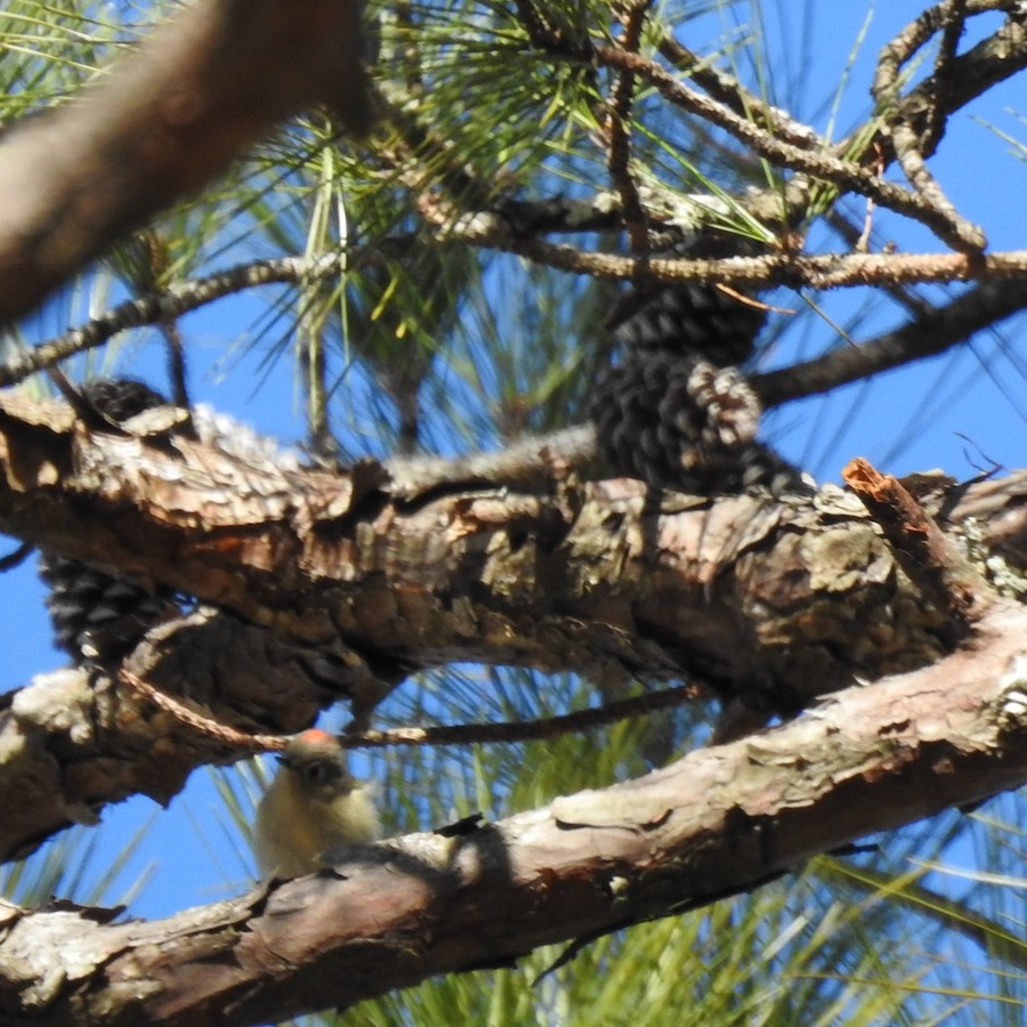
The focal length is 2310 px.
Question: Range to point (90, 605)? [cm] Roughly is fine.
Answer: Roughly 123 cm.

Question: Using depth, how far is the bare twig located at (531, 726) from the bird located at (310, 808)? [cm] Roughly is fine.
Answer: My estimate is 12 cm.

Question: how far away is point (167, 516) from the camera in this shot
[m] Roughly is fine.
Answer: I'd estimate 1.07 m.

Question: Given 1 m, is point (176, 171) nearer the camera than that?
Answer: Yes.

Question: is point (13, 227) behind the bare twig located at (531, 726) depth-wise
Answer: No.

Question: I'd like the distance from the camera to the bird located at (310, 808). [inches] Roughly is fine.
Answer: Looks like 44 in.

